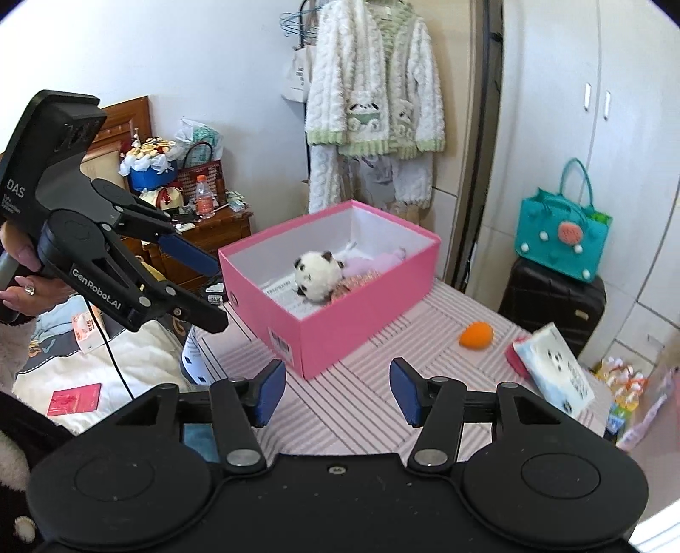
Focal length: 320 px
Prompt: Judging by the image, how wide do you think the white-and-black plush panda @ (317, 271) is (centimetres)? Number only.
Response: 7.3

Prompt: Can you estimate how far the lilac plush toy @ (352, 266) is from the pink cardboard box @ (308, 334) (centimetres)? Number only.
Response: 21.4

